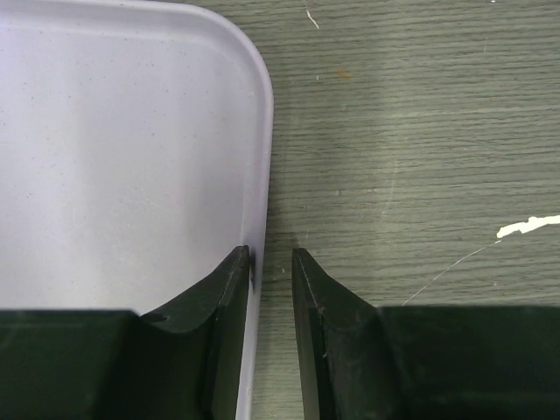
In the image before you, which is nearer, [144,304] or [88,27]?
[88,27]

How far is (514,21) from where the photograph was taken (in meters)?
0.14

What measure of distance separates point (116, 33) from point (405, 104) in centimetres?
12.0

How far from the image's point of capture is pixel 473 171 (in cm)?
14.7

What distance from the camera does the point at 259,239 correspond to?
0.495ft

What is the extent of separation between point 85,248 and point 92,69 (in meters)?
0.08

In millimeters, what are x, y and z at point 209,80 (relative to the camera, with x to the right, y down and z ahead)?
(-27, -54, 139)

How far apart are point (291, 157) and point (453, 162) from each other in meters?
0.07

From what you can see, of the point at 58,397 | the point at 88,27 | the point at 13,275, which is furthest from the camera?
the point at 13,275

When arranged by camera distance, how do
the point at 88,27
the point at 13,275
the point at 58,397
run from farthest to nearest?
the point at 13,275 > the point at 88,27 > the point at 58,397

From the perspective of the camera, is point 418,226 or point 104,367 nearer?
point 104,367

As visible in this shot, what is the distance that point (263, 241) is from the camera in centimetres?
15.1

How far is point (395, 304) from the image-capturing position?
0.16m

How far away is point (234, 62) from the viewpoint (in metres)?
0.14

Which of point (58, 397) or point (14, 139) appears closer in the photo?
point (58, 397)

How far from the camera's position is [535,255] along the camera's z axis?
6.08 inches

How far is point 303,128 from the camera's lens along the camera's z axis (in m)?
0.14

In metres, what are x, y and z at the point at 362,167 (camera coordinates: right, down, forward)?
(0.037, -0.020, 0.147)

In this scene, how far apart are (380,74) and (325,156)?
4.0 cm

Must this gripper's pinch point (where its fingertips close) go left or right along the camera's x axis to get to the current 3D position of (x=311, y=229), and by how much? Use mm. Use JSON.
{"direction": "right", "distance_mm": 18}

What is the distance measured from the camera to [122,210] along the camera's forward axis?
0.15m

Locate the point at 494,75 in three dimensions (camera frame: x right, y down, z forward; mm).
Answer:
(90, -57, 140)

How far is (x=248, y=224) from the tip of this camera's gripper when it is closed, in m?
0.02

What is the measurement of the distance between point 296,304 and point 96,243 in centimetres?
9.4

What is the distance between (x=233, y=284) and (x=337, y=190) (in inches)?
2.74

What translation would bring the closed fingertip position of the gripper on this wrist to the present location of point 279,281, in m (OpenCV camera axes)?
(0.004, 0.013, 0.007)

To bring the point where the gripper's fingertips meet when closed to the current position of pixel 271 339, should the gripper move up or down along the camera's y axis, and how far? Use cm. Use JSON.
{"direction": "down", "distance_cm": 4.2}
